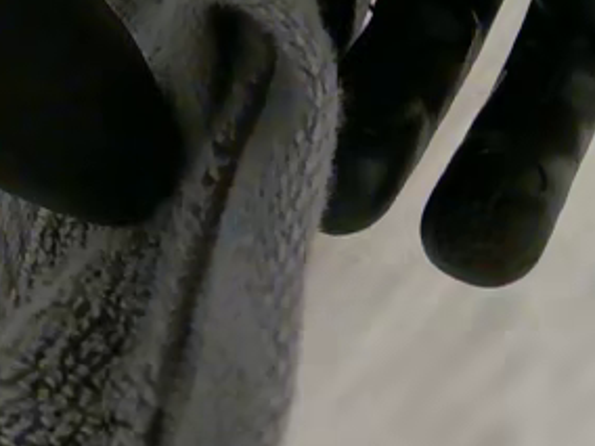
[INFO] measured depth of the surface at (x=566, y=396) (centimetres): 53.8
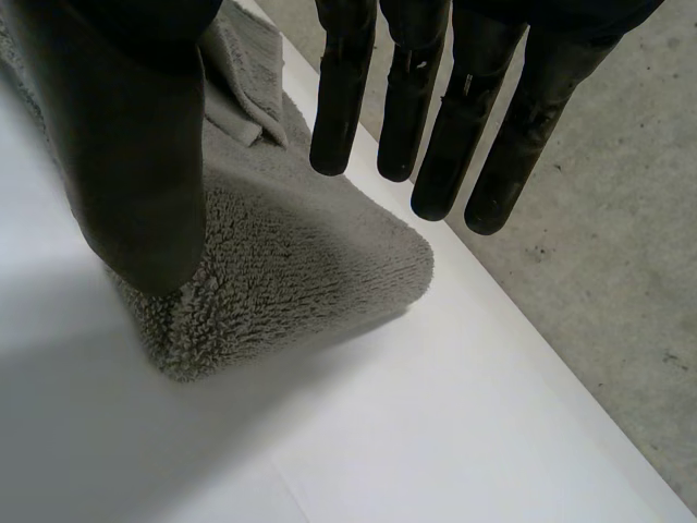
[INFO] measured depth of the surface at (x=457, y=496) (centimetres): 21.1
